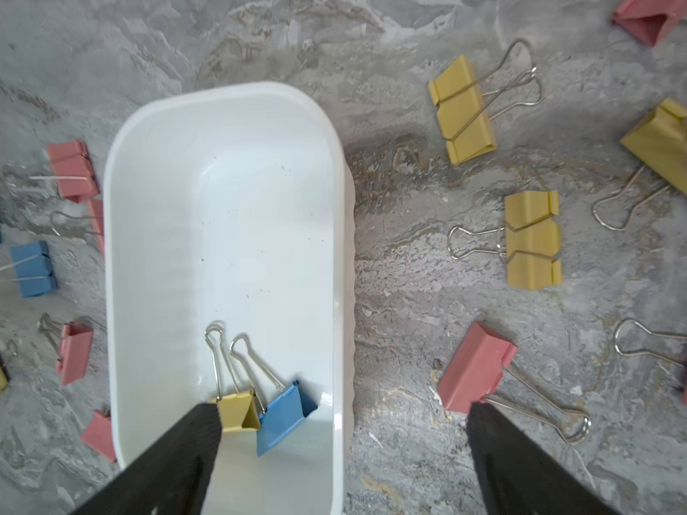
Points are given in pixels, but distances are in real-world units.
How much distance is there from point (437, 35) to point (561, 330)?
187mm

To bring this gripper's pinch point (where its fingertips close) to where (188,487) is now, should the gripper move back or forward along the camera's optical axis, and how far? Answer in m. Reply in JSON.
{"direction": "back", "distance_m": 0.017}

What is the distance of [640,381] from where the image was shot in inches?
6.36

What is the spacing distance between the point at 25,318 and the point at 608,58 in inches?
21.81

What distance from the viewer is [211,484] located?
0.691 ft

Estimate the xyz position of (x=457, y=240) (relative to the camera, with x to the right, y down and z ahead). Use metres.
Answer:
(0.074, -0.011, 0.185)

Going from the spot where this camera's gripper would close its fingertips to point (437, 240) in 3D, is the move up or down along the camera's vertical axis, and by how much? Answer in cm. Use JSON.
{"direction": "up", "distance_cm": 6.0}

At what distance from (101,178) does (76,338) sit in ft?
0.478

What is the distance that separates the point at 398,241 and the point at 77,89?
1.116 ft

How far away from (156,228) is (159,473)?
0.667ft

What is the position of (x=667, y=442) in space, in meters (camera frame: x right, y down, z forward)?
(0.180, 0.096, 0.160)

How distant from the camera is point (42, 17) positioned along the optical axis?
0.954 feet

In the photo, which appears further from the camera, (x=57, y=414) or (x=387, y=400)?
(x=57, y=414)

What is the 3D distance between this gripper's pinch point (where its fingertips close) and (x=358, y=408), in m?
0.128

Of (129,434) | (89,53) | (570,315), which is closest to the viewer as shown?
(570,315)

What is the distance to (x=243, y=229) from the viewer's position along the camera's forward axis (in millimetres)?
229

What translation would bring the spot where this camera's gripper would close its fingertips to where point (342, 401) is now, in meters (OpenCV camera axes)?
(-0.002, 0.017, 0.048)

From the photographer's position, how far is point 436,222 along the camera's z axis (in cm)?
18.9

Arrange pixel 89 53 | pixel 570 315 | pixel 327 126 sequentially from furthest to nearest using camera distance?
pixel 89 53, pixel 570 315, pixel 327 126

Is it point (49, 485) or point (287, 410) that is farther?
point (49, 485)

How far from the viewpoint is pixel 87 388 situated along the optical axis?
299 millimetres

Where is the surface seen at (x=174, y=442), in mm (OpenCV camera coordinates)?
(-42, 43, 73)

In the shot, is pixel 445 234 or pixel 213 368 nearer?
pixel 445 234

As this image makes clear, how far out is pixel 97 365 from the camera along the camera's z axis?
0.293m

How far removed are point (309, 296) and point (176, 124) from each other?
13.6cm

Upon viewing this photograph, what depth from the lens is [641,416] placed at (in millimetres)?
162

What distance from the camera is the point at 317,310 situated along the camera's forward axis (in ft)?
0.703
